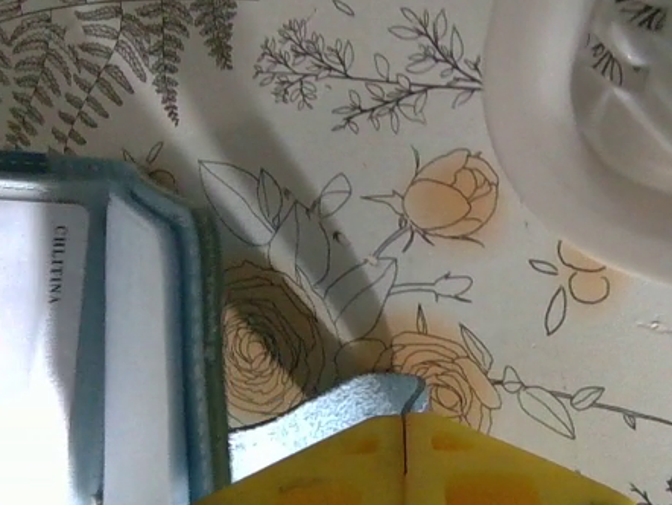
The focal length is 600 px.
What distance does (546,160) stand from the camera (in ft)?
0.202

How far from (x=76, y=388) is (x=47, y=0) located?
9.9cm

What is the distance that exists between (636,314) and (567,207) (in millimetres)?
47

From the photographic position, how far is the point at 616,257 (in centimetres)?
5.9

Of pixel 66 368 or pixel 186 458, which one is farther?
pixel 66 368

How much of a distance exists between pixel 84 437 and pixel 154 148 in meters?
0.070

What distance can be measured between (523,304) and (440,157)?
0.103 ft

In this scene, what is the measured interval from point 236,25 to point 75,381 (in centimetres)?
8.9

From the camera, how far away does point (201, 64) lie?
0.446ft

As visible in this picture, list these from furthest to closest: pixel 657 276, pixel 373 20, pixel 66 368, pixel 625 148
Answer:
1. pixel 66 368
2. pixel 373 20
3. pixel 625 148
4. pixel 657 276

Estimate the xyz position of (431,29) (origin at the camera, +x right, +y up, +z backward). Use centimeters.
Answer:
(1.8, 4.2, -10.8)

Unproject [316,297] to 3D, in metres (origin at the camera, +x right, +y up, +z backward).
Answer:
(-0.004, -0.009, -0.127)

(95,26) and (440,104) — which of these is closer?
(440,104)

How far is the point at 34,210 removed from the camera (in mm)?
131

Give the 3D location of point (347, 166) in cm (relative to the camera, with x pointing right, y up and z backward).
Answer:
(0.2, 1.7, -12.0)

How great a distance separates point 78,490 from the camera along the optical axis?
0.497ft

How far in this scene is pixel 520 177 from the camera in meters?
0.063

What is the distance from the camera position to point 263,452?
0.135m

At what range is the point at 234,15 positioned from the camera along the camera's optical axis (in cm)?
13.0

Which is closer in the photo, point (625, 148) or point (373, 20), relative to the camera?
point (625, 148)

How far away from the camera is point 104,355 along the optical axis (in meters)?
0.144

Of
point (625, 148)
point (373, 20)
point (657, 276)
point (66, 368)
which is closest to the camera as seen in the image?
point (657, 276)

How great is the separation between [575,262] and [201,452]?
6.8 cm
